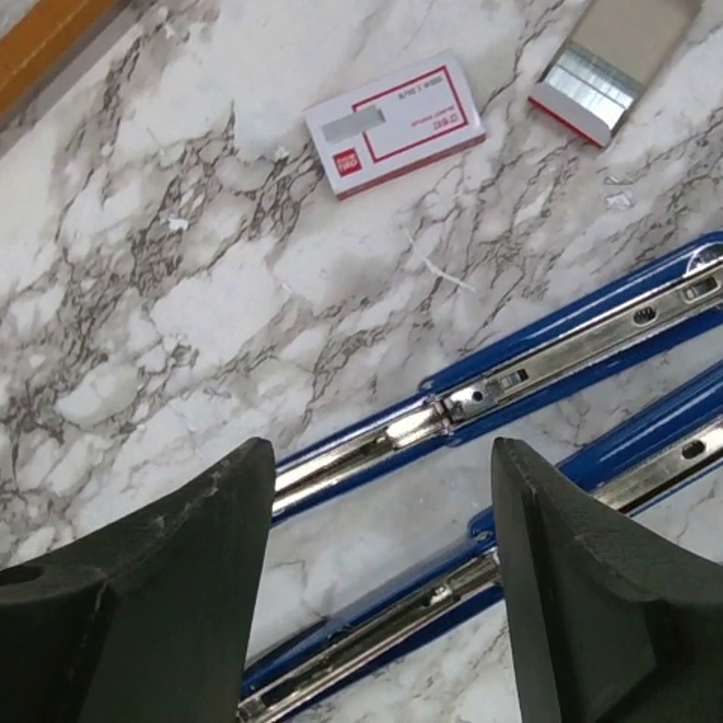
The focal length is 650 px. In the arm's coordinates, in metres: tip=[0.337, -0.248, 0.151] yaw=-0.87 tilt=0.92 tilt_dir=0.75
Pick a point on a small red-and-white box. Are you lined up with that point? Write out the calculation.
Small red-and-white box: at (390, 127)
Where the gripper would land if it went straight down: (415, 430)
Offset right in the picture ~ -0.010 m
Offset up in the picture ~ 0.125 m
Picture right, in the arm's axes = (cos(yaw), sin(yaw)) = (cos(-0.87), sin(-0.87)) = (0.645, -0.764)
Picture up, in the arm's axes = (-sin(yaw), cos(yaw)) = (0.764, 0.645)
Move = offset right * picture right + offset up * picture up = -0.010 * (0.645, -0.764) + 0.125 * (0.764, 0.645) = (0.089, 0.088) m
Target = tip + move = (0.337, -0.248) + (0.089, 0.088) = (0.426, -0.160) m
Distance to move = sqrt(0.089**2 + 0.088**2) = 0.125 m
Lined up (within 0.02 m)? 0.125 >= 0.02, so no
